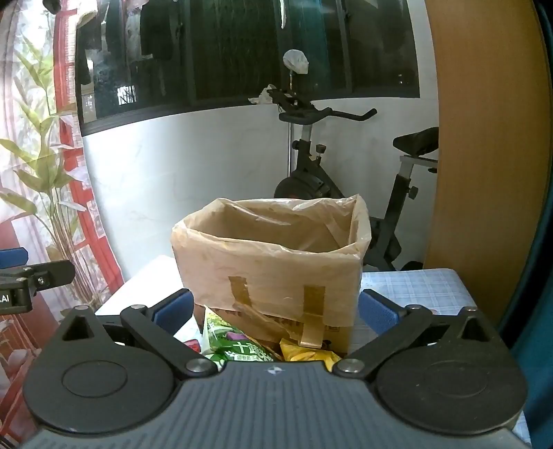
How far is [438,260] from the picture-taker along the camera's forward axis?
2.056ft

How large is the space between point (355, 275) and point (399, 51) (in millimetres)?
1292

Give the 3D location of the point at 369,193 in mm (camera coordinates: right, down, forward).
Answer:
(538, -204, 1388)

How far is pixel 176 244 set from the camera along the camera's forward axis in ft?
1.24

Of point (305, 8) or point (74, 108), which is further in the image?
point (305, 8)

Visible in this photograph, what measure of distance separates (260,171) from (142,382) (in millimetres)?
1624

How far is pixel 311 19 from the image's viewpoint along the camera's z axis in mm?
1417

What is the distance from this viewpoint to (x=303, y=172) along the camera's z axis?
1.38 meters

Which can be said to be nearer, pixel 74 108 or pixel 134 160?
pixel 74 108

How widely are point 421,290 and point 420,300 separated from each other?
39 millimetres

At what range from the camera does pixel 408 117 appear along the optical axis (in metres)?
1.05

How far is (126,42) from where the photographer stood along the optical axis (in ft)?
3.31

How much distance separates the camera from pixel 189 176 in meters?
1.33

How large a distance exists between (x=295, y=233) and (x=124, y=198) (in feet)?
3.33

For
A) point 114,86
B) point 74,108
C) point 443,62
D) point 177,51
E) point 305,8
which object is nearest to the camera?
point 443,62

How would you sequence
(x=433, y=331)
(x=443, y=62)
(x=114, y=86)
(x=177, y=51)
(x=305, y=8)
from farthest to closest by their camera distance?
(x=305, y=8) > (x=177, y=51) > (x=114, y=86) > (x=443, y=62) > (x=433, y=331)

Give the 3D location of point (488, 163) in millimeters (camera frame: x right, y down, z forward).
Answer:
(494, -154, 430)

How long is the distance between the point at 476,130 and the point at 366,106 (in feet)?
2.90

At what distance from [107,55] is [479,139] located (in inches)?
66.61

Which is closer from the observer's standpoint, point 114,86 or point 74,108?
point 74,108

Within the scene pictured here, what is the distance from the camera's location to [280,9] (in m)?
1.48

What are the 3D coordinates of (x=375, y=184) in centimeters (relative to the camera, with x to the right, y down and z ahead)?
(55.6, -25.2, 133.7)

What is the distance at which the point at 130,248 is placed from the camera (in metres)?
1.19
